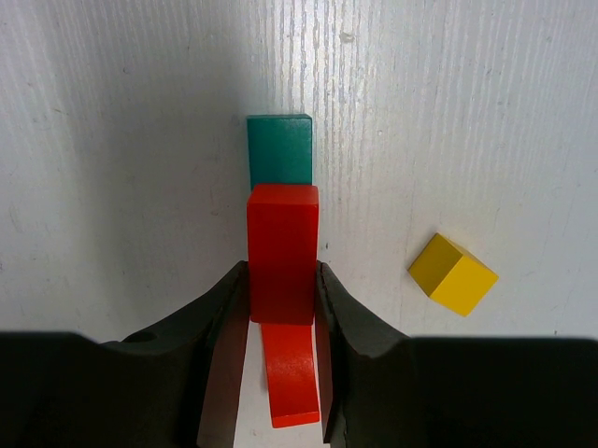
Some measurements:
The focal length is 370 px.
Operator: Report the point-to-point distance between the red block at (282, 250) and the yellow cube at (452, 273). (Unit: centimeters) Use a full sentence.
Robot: Between the red block at (282, 250) and the yellow cube at (452, 273), the distance is 8.2 centimeters.
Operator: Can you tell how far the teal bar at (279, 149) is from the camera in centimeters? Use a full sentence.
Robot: The z-distance from the camera to the teal bar at (279, 149) is 14.4 centimeters.
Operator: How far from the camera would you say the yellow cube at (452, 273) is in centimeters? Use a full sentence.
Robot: Measured from the camera, the yellow cube at (452, 273) is 16.4 centimeters away.
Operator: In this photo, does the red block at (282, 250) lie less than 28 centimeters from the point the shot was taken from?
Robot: yes
